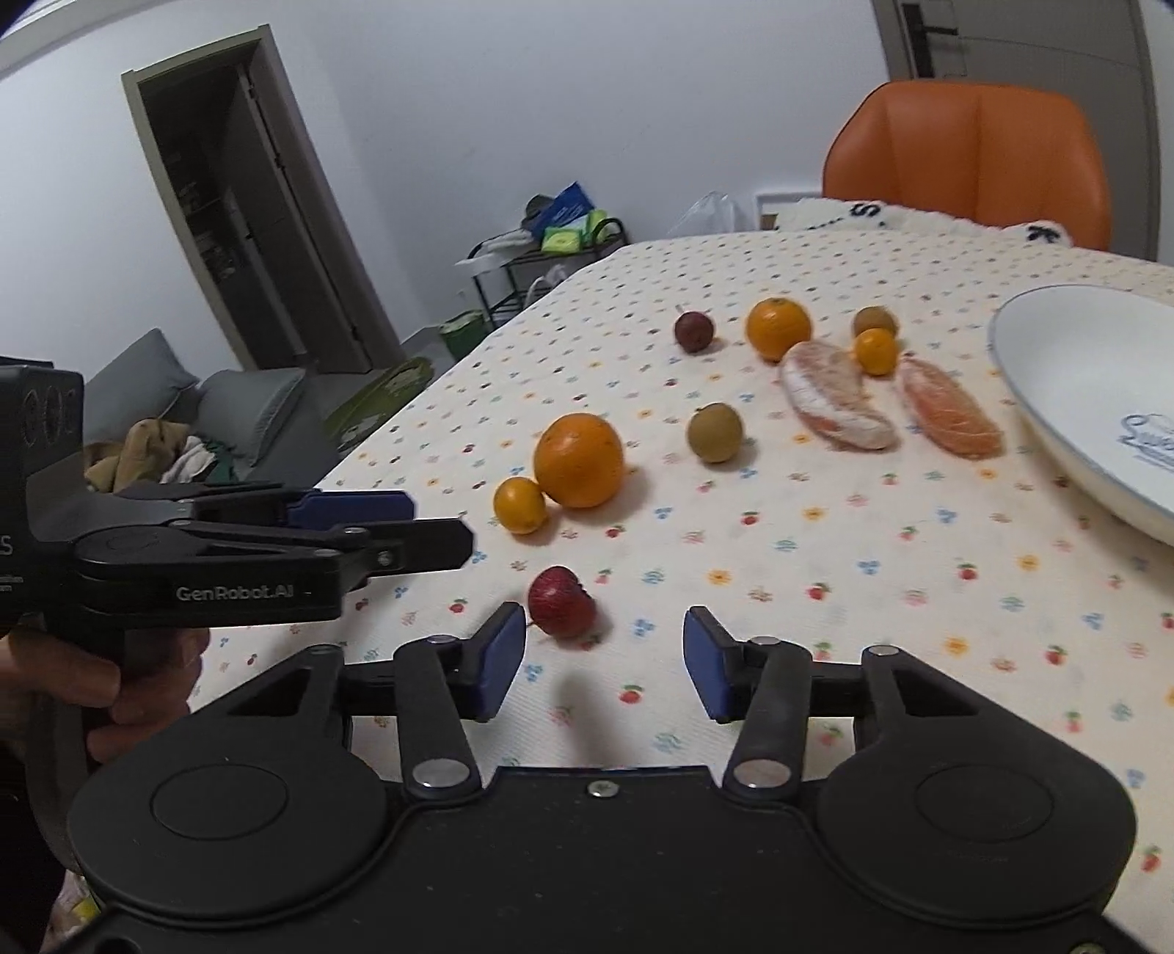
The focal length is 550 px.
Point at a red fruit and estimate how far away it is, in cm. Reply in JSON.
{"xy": [562, 600], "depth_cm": 18.4}
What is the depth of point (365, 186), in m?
2.29
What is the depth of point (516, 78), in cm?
160.9
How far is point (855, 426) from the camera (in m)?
0.22
